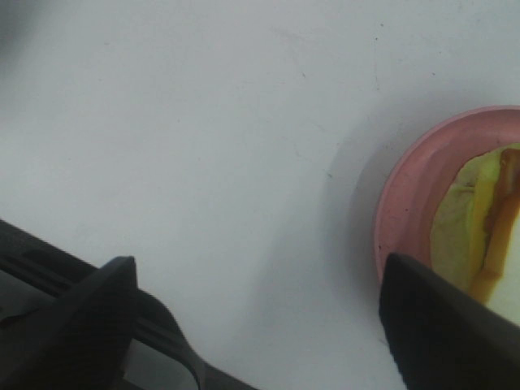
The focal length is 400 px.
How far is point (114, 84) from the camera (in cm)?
31.7
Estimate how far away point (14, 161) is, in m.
0.306
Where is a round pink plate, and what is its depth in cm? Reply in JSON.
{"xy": [406, 204], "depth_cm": 30.9}
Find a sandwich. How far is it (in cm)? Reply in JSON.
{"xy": [479, 231], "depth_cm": 28.5}
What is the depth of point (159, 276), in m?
0.301
